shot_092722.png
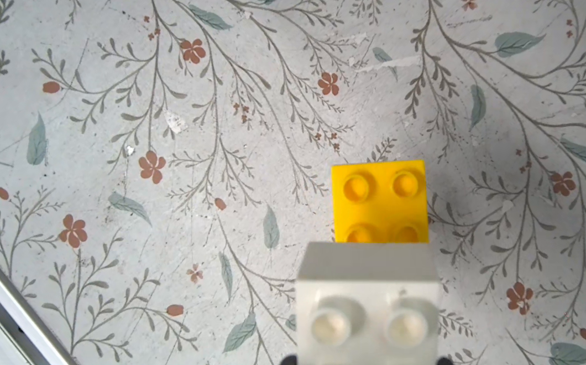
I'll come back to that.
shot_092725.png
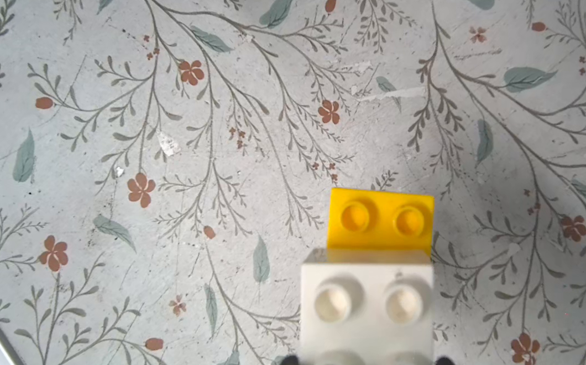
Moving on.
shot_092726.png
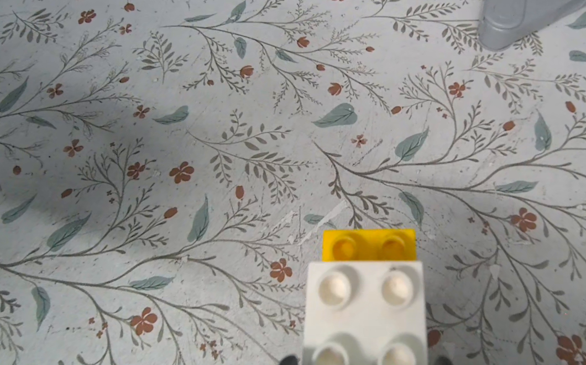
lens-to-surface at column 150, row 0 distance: 0.382 m
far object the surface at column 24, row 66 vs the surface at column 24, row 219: the surface at column 24, row 66
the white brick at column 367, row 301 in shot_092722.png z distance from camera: 0.081 m
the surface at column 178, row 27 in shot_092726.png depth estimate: 0.359 m
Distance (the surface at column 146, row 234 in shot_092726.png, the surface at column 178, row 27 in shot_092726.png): 0.179 m
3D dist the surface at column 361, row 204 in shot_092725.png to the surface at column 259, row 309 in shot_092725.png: 0.152 m
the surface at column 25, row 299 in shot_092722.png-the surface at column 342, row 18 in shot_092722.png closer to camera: the surface at column 342, row 18 in shot_092722.png
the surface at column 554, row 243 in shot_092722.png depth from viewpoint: 0.215 m
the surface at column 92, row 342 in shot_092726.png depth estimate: 0.263 m
